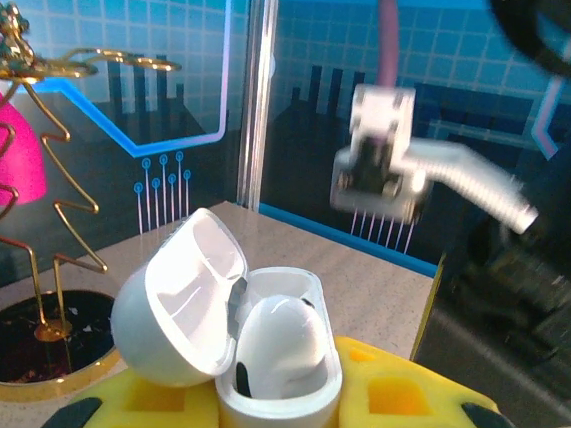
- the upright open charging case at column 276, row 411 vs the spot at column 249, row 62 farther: the spot at column 249, row 62
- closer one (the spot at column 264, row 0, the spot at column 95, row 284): the spot at column 95, row 284
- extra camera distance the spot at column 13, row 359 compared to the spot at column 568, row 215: 0.240m
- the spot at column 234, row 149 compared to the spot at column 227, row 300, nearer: the spot at column 227, row 300
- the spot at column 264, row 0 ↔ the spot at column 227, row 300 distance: 0.760m
